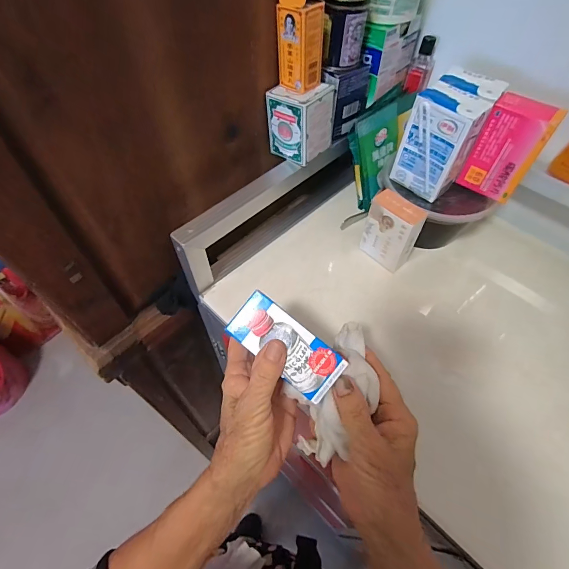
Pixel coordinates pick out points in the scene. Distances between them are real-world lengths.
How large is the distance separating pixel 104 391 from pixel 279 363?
1496 millimetres

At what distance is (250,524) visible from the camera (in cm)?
109.8

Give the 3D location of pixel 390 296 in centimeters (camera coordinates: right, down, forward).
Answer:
(13.0, 1.4, 42.8)

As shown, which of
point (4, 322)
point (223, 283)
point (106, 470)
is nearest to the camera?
point (223, 283)

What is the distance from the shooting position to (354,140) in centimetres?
45.4

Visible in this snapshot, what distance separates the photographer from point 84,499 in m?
1.416

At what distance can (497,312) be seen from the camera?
1.408 ft

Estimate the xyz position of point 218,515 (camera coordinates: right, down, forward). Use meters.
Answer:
(-0.051, 0.178, 0.264)

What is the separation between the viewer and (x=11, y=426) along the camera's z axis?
1.314 meters

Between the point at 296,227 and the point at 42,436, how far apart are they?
1.490 m

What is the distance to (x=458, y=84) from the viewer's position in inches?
14.57

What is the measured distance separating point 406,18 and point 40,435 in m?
1.736

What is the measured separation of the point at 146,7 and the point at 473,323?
45.2cm

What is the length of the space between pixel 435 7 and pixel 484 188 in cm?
23.4

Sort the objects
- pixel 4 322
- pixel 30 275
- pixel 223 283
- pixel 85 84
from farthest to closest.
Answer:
pixel 4 322 → pixel 223 283 → pixel 30 275 → pixel 85 84

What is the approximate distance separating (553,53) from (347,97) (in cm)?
22.9

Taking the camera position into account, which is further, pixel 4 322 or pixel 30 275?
pixel 4 322

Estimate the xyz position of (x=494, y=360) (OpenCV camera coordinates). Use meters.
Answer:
(0.237, 0.086, 0.395)

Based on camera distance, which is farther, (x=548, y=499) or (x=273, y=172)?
(x=273, y=172)

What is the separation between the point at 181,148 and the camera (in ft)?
1.185

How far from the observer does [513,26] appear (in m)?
0.410

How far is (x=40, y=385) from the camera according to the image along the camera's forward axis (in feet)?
4.459
